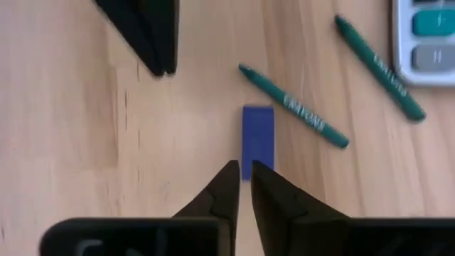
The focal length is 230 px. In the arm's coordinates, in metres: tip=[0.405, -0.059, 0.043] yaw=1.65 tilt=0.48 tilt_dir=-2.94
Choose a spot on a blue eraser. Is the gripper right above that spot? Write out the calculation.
Blue eraser: pixel (258, 130)
Spot straight below the gripper: (246, 166)
Gap right in the picture ≈ 0.008 m
Gap up in the picture ≈ 0.022 m
Picture right, in the arm's axes = (cos(yaw), sin(yaw)) = (cos(1.65), sin(1.65)) = (-0.079, 0.997)
Picture up, in the arm's axes = (-sin(yaw), cos(yaw)) = (-0.997, -0.079)
Move = gap right · picture right + gap up · picture up = 0.008 · (-0.079, 0.997) + 0.022 · (-0.997, -0.079) = (-0.023, 0.006) m
New position = tip + move = (0.405, -0.059) + (-0.023, 0.006) = (0.382, -0.053) m
Distance to move = √((-0.023)² + 0.006²) = 0.024 m
Lined up (within 0.02 m)? 0.024 ≥ 0.02, so no
